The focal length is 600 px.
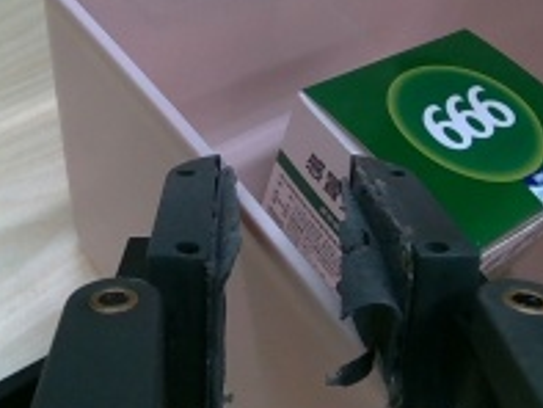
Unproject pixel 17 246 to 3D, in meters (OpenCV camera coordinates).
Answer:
(-0.099, 0.017, 0.227)

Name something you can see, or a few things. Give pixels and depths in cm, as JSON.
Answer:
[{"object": "carton", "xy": [467, 125], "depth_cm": 19.6}]

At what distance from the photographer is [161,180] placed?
12.4cm

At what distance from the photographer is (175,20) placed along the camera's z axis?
19.9 cm

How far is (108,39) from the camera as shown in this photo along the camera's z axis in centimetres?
10.7

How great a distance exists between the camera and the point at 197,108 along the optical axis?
244mm

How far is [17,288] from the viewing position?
218 mm

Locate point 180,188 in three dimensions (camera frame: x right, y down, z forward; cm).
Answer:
(-1.3, -0.2, 8.7)

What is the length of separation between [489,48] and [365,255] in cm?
16.6

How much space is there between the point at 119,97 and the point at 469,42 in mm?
158

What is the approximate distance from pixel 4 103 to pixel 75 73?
0.498 ft

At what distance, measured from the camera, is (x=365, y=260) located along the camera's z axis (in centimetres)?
8.8

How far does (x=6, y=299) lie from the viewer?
0.704ft

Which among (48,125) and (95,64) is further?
(48,125)

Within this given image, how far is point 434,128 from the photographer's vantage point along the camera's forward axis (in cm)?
19.3

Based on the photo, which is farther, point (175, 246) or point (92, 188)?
point (92, 188)

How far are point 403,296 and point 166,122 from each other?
4.7 centimetres

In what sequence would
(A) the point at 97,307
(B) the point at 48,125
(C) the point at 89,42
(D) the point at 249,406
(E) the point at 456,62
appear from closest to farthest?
(A) the point at 97,307
(C) the point at 89,42
(D) the point at 249,406
(E) the point at 456,62
(B) the point at 48,125
